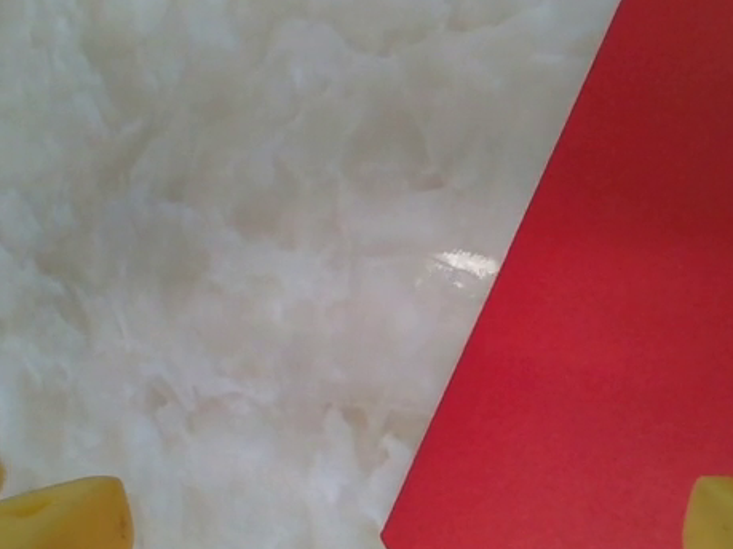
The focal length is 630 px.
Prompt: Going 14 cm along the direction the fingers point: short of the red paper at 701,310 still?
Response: no

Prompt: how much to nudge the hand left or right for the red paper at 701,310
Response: right by 2.7 in

